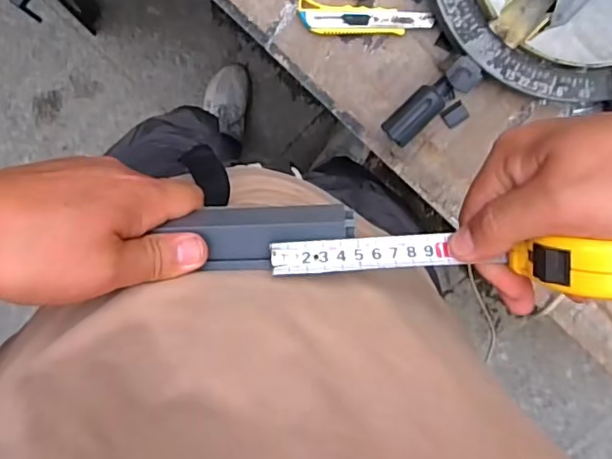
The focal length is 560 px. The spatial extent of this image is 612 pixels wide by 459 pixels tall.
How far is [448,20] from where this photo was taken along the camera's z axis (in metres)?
0.645

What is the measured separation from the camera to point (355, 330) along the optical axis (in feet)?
1.018

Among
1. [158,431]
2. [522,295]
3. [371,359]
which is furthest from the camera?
[522,295]

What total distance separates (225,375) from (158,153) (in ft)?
1.511

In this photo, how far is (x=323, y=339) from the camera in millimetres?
301

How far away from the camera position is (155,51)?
133.6 centimetres

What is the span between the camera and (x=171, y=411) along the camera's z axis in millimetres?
254

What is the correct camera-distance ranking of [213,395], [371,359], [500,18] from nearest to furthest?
[213,395] → [371,359] → [500,18]

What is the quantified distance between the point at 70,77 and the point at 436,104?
3.390 feet

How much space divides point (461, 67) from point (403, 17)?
0.329 feet

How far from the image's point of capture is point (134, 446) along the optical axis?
23.0cm

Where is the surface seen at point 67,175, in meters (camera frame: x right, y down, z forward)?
(-0.129, -0.029, 0.292)

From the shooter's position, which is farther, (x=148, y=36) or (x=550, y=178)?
(x=148, y=36)

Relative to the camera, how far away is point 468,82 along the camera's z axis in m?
0.652

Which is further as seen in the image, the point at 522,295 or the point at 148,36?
the point at 148,36

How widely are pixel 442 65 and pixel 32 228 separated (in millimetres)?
574

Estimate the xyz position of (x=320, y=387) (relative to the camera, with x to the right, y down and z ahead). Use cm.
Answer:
(0.6, 7.3, 28.0)

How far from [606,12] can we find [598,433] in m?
1.457

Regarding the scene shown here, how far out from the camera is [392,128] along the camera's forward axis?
0.680 m

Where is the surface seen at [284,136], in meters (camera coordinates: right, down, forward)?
(-0.058, -0.244, 1.430)

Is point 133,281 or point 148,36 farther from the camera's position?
point 148,36

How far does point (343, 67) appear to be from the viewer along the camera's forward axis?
70.5 centimetres

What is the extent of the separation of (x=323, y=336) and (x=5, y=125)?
1.364 meters
